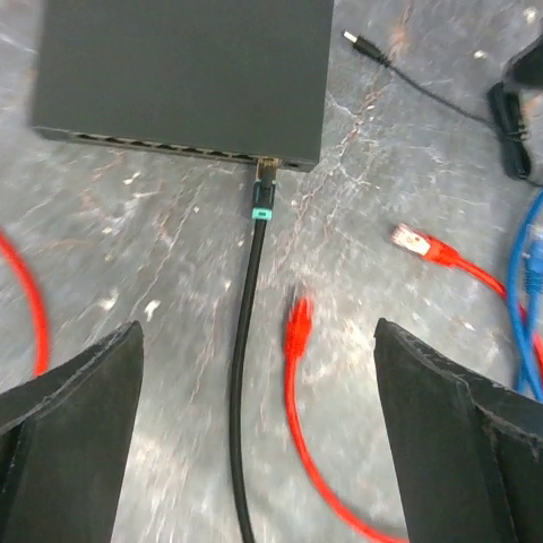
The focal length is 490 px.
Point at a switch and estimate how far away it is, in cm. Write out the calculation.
Position in the image: (182, 68)
Edges: (38, 61), (325, 86)
Size in pixels = sqrt((325 - 38)**2 + (86 - 61)**2) = 288 px
Real size ~ 15.7 cm
Distance from the camera = focal length * real size / size in pixels = 490 * 15.7 / 288 = 26.7 cm
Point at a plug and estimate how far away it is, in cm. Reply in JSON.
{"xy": [264, 201], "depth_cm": 28.0}
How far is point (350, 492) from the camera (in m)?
0.300
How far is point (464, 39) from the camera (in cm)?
32.0
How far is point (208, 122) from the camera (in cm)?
27.1
